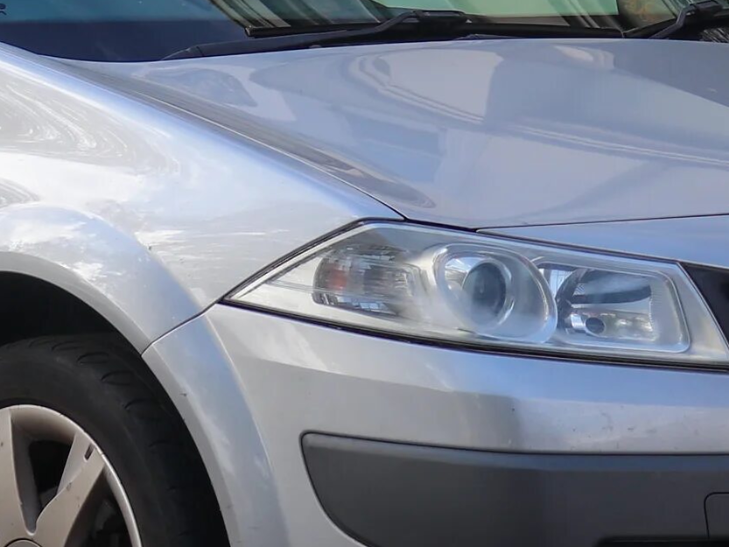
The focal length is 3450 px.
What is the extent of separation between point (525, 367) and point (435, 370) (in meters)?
0.11

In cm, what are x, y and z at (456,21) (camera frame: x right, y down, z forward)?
(13, -37, 510)

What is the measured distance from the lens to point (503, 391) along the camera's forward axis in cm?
415

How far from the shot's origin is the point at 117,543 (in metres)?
4.51

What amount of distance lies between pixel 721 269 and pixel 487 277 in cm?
29

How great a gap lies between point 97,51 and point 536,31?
75 cm

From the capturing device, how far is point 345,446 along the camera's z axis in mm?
4206

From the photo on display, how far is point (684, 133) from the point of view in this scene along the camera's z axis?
4654 millimetres

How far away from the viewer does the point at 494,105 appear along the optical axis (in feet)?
15.4

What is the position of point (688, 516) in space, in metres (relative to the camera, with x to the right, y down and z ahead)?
(0.39, 0.29, 4.18)

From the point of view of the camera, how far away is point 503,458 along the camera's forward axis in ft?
13.6

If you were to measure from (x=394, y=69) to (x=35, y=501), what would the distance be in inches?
31.5

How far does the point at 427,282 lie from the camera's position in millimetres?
4239

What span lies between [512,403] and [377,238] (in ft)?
0.91

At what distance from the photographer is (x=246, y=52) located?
4.85 metres

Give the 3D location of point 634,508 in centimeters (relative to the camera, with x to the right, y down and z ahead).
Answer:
(32, 28, 417)

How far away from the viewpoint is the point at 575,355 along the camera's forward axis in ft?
13.8

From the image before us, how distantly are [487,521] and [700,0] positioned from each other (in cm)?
166
